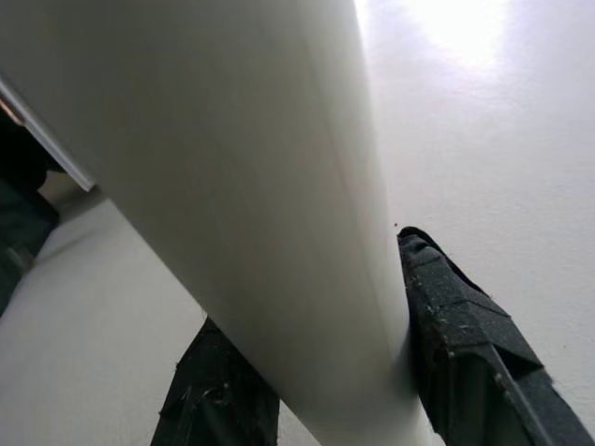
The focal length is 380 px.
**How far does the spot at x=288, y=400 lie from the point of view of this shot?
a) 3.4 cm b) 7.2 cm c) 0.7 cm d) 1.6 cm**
b

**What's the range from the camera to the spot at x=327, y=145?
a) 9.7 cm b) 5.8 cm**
b

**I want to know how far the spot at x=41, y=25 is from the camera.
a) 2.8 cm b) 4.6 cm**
b

